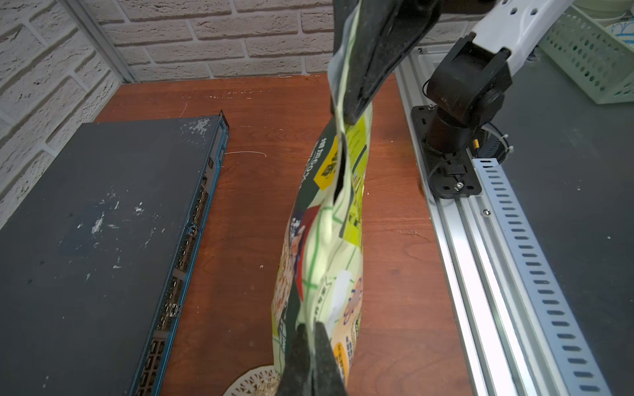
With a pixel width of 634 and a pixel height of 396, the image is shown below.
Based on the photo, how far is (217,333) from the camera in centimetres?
27.8

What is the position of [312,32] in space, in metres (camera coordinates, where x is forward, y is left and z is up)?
(0.519, 0.000, 0.376)

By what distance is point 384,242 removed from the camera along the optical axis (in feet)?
1.055

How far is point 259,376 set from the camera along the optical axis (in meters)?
0.249

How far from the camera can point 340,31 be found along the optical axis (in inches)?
3.86

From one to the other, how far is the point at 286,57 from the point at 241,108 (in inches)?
7.24

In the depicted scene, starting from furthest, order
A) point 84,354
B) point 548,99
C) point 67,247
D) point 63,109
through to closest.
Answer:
point 63,109 → point 548,99 → point 67,247 → point 84,354

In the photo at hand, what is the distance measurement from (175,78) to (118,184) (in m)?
0.397

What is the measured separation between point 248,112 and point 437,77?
0.368m

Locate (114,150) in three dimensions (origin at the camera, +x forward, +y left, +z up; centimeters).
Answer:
(39.5, 35.1, 8.9)

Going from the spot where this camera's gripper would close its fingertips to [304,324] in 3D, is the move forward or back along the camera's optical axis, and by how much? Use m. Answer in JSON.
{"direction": "back", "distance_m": 0.020}

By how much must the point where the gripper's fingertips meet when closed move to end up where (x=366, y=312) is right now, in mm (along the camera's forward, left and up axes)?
(183, -67, -76)

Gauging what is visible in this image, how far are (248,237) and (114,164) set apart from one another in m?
0.268

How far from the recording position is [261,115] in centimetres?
48.3

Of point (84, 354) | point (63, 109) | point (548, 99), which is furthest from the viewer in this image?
point (63, 109)

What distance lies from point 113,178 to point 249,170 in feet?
0.709

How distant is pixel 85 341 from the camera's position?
24.6 centimetres

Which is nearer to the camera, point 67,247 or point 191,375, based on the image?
point 191,375

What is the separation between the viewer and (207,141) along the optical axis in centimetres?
38.7

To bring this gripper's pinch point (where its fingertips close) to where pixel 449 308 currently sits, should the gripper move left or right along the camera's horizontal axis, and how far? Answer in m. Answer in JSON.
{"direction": "right", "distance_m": 0.169}

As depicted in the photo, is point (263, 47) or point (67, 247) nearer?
point (67, 247)

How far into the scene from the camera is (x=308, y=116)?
1.535 ft

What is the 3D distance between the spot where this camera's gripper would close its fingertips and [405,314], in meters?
0.226

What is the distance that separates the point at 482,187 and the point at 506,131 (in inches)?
5.57

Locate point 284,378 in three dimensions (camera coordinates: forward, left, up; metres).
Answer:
(0.064, 0.008, -0.047)

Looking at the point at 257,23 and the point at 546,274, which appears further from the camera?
the point at 257,23

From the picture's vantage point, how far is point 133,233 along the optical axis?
12.13 inches
